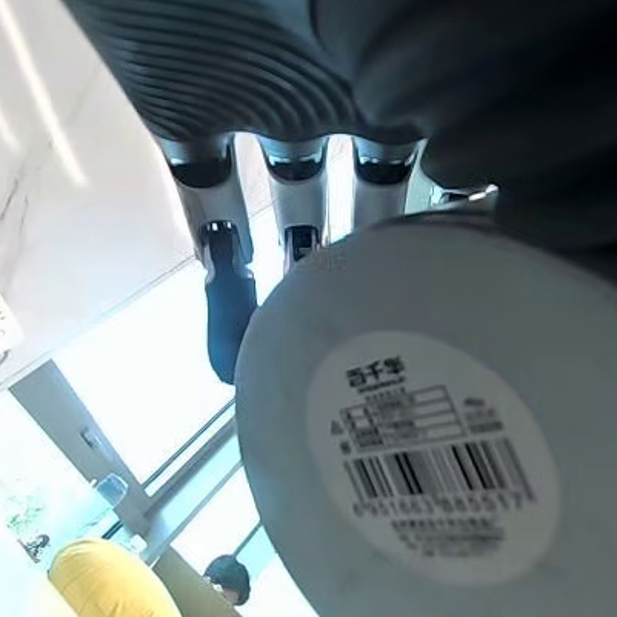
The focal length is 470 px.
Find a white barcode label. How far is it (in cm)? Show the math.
Location: (431, 439)
Opposite edges: (330, 355), (536, 561)
Span in the image = √((536 - 330)² + (561 - 355)²) = 291 px
Real span ≈ 4.8 cm
Depth = focal length × real span / span in the image = 470 × 4.8 / 291 = 7.8 cm
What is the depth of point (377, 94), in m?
0.067
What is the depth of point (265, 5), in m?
0.066
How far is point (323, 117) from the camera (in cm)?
8.6
